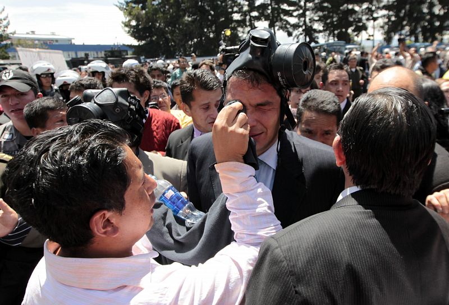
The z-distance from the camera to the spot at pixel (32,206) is 88.9 centimeters.
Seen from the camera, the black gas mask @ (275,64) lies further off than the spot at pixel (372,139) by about 26.3 centimeters.
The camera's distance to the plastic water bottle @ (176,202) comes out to 118.2 centimeters.
